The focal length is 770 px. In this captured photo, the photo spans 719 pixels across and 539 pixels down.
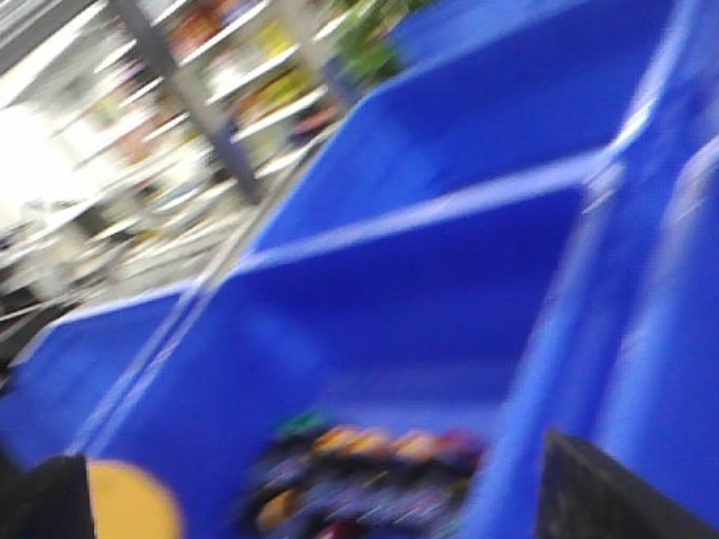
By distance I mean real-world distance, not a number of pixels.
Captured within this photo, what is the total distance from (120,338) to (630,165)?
71.4 cm

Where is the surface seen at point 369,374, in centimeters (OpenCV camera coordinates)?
(1.0, 10.4, 76.4)

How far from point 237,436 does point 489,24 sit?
121.3 cm

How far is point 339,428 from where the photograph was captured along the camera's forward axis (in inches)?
28.62

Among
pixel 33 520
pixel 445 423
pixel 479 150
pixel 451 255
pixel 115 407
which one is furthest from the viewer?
pixel 479 150

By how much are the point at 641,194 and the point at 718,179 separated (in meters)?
0.064

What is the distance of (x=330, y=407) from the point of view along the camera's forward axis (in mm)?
765

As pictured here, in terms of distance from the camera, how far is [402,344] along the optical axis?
70.6cm

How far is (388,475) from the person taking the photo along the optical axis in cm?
59.4

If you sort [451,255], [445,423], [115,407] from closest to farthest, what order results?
1. [451,255]
2. [445,423]
3. [115,407]

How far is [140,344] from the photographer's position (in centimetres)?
96.6

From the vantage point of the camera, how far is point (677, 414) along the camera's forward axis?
0.332 m

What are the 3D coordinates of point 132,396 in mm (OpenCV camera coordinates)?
(-200, 112, 667)

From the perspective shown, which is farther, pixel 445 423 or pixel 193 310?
pixel 193 310

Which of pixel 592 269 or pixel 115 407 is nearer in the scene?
pixel 592 269

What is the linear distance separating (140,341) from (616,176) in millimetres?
667

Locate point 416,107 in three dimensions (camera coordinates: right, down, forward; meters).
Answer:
(0.067, -0.192, 0.937)

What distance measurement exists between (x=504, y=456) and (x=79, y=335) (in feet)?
2.761

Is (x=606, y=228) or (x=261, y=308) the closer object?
(x=606, y=228)

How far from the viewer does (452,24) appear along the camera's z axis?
5.592ft

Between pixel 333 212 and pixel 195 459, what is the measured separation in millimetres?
320

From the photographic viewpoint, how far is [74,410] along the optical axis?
3.472ft

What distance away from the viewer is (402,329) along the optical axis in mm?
687
